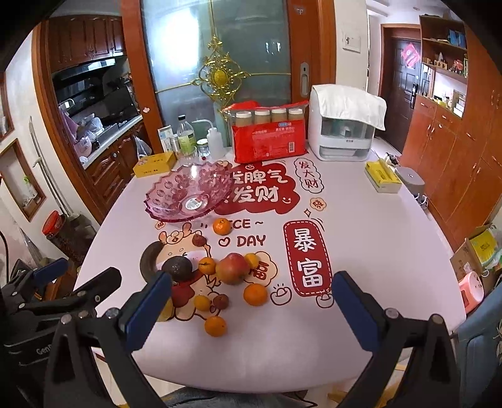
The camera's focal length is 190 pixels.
Between the avocado @ (177, 268) and the red apple @ (232, 268), the distance is 122 mm.
Measured across, the red apple comes to 66 mm.
Judging by eye, the red apple is 359 mm from the camera.
